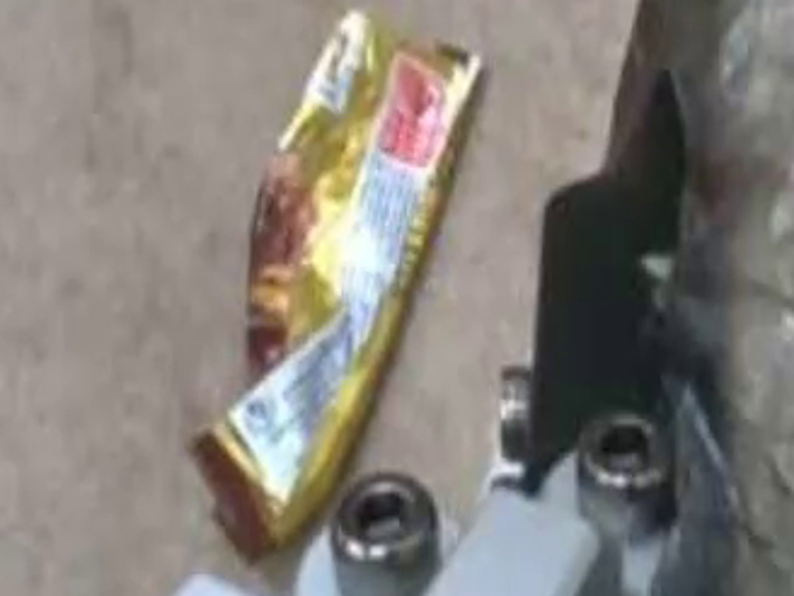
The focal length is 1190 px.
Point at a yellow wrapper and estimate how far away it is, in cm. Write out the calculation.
Pixel: (359, 175)
Opposite edges: (251, 265), (399, 318)
Apparent span = sqrt((399 - 251)^2 + (318 - 265)^2) = 157 px
Physical span: about 6.2 cm
Depth = focal length * physical span / apparent span = 1190 * 6.2 / 157 = 47.0 cm
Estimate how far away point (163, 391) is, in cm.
47.3
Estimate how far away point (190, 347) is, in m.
0.483
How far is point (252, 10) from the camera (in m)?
0.569
